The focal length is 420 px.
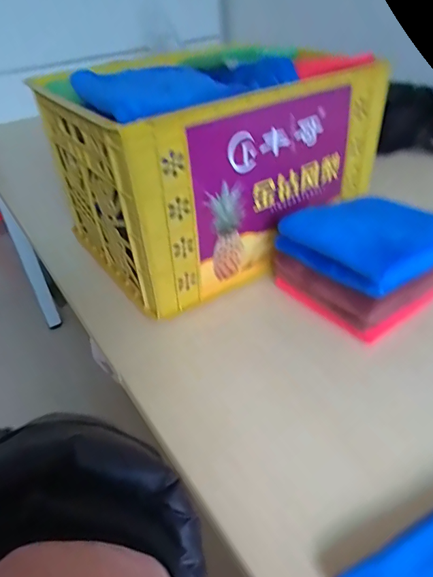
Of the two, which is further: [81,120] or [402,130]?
[402,130]

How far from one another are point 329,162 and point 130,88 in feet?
1.121

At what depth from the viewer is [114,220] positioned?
62.7 cm

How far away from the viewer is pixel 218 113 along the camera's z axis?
0.524m

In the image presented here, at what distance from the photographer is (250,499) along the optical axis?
50.9 centimetres

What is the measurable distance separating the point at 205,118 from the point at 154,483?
0.460 meters

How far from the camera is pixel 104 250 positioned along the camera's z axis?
0.741 metres

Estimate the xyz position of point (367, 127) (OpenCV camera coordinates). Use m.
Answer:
(0.248, -0.263, 0.693)

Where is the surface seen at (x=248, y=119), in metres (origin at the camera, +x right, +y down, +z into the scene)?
(0.041, -0.220, 0.552)

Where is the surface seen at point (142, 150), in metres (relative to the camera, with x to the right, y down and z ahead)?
(-0.082, -0.153, 0.472)

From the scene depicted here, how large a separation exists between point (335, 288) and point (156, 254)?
0.245 meters

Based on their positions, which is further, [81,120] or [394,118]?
[394,118]

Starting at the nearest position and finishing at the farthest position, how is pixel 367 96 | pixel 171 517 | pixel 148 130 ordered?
pixel 171 517 → pixel 148 130 → pixel 367 96

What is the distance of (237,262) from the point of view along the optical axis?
66.2 centimetres

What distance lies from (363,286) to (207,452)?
28.2cm

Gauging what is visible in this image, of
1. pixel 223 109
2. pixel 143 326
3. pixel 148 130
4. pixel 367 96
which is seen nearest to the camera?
pixel 148 130

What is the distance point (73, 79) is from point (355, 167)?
1.527 feet

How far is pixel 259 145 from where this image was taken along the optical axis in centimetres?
57.8

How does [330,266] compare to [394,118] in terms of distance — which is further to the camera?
[394,118]

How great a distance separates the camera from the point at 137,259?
1.942ft

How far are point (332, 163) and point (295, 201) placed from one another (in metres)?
0.095

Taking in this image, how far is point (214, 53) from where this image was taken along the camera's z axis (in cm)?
79.4

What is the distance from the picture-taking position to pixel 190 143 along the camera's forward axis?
1.678ft
